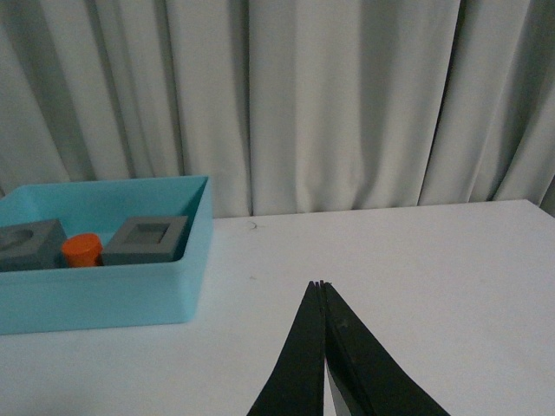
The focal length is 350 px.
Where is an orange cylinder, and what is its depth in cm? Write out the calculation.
Location: (81, 250)
Edges: (62, 250), (101, 250)
Span in the image = 101 − 62 = 39 px
Actual span ≈ 4.8 cm
Distance = focal length × actual span / span in the image = 350 × 4.8 / 39 = 43.1 cm
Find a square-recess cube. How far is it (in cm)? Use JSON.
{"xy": [145, 238], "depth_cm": 47.2}
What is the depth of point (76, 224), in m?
0.61
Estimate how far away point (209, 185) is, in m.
0.57
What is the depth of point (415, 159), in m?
0.61
